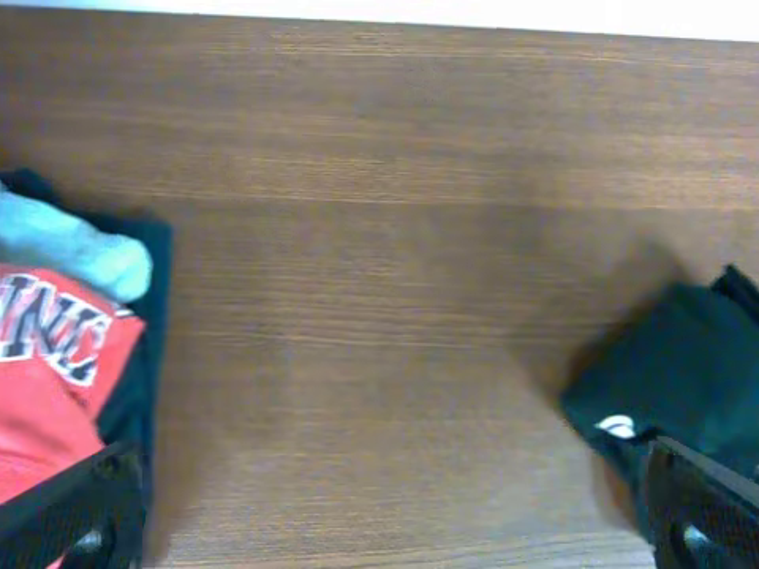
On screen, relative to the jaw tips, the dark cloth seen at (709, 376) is higher.
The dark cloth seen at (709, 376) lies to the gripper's right.
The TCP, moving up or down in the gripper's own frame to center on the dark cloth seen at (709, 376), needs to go 12.0 cm down.
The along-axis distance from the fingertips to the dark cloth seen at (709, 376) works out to 19.2 cm.
